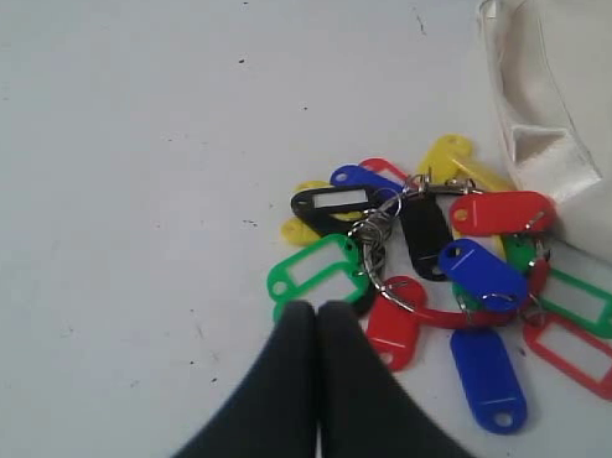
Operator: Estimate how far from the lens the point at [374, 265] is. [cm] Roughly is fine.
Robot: 29 cm
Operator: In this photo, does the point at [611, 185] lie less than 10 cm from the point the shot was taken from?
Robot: no
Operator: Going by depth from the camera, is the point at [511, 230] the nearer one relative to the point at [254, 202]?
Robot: yes
